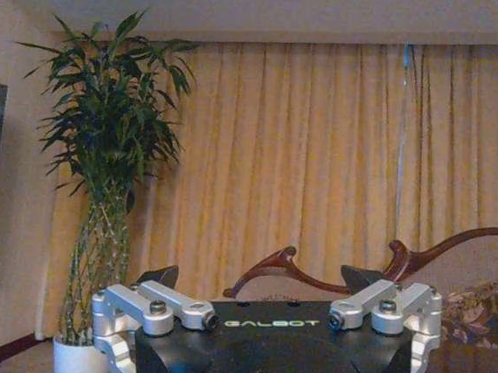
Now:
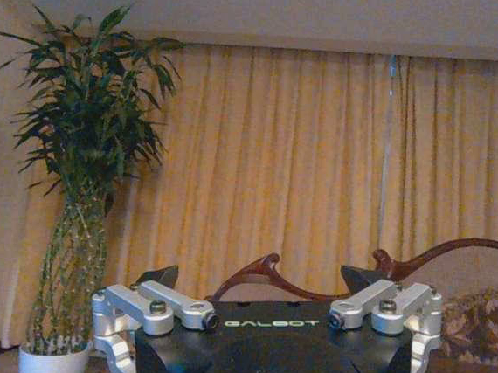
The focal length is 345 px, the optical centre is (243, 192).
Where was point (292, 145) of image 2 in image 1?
[306, 139]
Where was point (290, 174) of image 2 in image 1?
[305, 168]
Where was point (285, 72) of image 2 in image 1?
[297, 66]
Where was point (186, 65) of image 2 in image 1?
[200, 64]
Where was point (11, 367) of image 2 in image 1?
[46, 357]
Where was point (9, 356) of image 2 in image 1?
[43, 348]
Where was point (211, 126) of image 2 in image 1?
[226, 123]
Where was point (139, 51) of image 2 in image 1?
[154, 53]
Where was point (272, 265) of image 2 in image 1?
[289, 257]
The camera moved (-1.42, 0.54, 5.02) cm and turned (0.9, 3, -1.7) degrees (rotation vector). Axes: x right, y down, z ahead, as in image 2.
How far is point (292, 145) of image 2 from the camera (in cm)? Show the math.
In image 1: (306, 139)
Lens distortion: small
With the camera's turn undone = (306, 139) rotated by (-0.9, -3, 1.7) degrees = (289, 147)
Shift in x = 289 - 292 = -3 px, too small to triangulate
Depth ≈ 239.7 cm
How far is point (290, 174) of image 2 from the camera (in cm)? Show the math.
In image 1: (305, 168)
Lens distortion: small
With the camera's turn undone = (305, 168) rotated by (-0.9, -3, 1.7) degrees = (287, 175)
Shift in x = 287 - 290 = -3 px, too small to triangulate
Depth ≈ 237.4 cm
